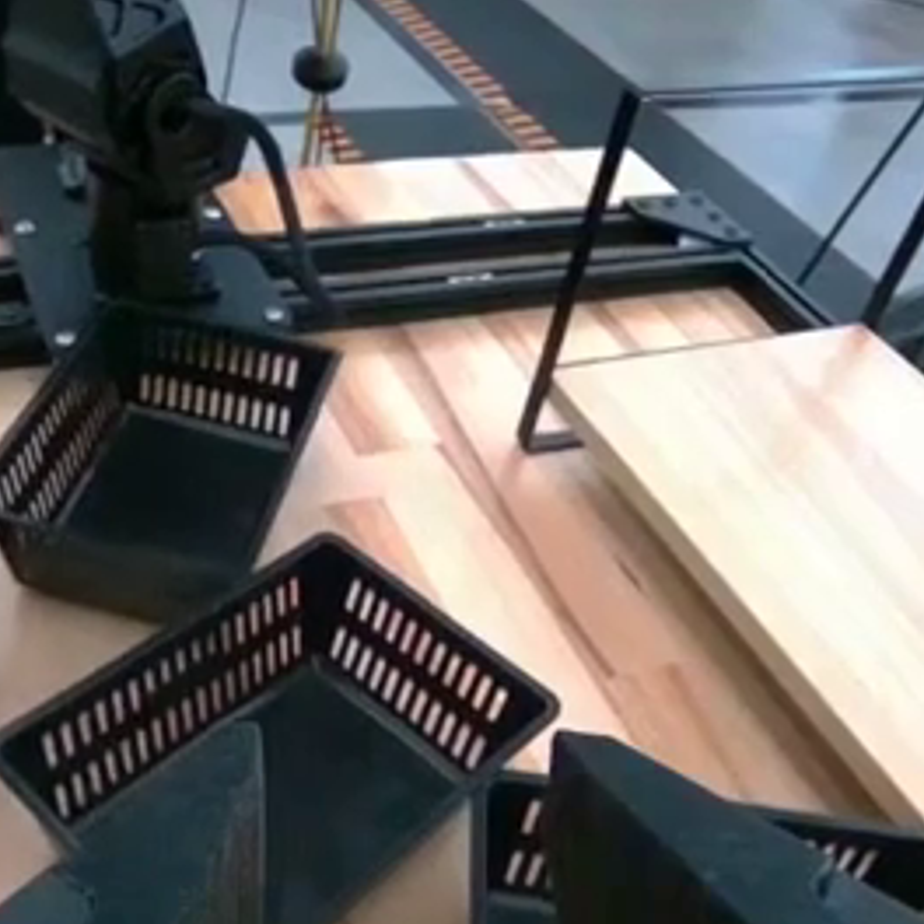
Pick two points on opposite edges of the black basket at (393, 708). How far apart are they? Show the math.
Actual size ≈ 11.2 cm
Edges: (175, 629), (393, 862)
Apparent size = √((393 - 175)² + (862 - 629)²) = 319 px
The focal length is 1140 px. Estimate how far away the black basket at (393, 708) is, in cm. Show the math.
Depth = focal length × actual size / apparent size = 1140 × 11.2 / 319 = 40.0 cm
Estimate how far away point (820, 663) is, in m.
0.430
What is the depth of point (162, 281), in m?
0.568
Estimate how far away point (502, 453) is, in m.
0.567
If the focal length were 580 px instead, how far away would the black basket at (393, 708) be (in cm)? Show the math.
Depth = focal length × actual size / apparent size = 580 × 11.2 / 319 = 20.4 cm
